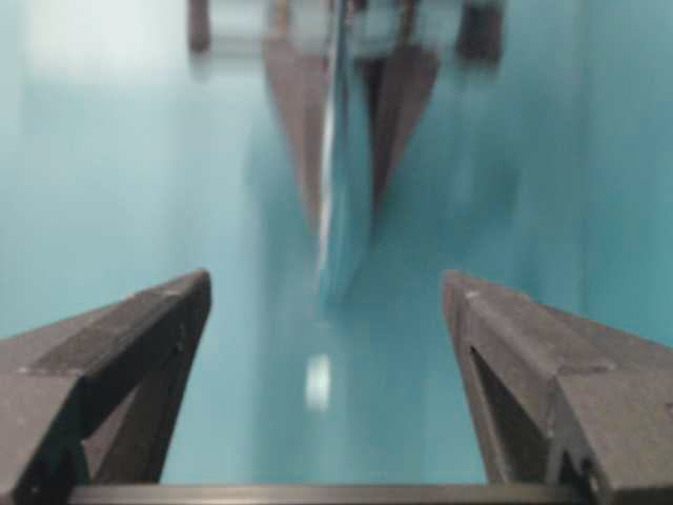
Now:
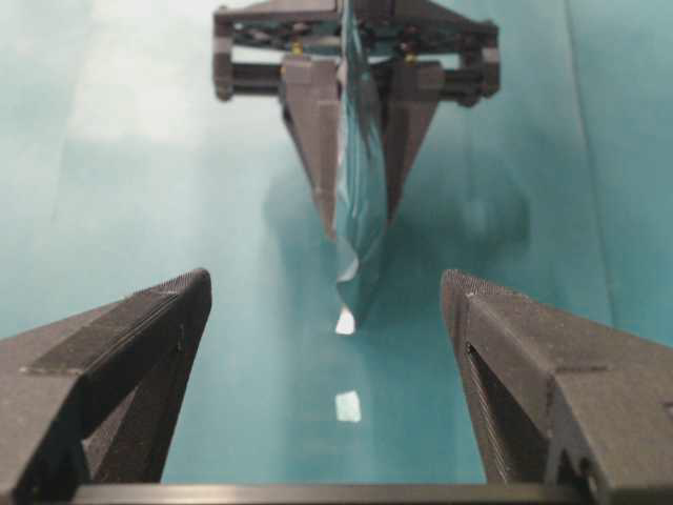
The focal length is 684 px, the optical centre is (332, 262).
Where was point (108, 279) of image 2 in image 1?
[82, 247]
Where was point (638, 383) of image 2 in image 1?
on the gripper
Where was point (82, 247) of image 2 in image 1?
[53, 212]
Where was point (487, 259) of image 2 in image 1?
[472, 232]
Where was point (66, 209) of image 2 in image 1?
[34, 169]
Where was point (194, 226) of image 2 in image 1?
[170, 191]
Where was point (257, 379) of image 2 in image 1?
[237, 354]
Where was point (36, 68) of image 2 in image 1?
out of view
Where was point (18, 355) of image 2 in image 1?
on the gripper
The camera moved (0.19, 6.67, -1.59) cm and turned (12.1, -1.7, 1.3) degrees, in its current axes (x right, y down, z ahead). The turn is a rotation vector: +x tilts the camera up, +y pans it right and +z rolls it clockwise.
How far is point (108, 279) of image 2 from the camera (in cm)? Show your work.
Match in image 1: (82, 247)
Lens distortion: small
With the camera's turn undone = (82, 247) rotated by (-12.1, 1.7, -1.3) degrees = (102, 398)
Parallax in y = 398 - 279 = 119 px
Pixels from centre = 398 - 262 = 136 px
Depth = (focal length * move down - pixels from centre * move ahead) / parallax = (684 * 6.67 - 136 * (-1.59)) / 119 = (4562.28 - (-216.24)) / 119 = 4778.52 / 119 = 40.2 cm
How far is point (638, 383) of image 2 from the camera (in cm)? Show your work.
Match in image 1: it moves with the camera, so can't triangulate
Depth ≈ 8.6 cm
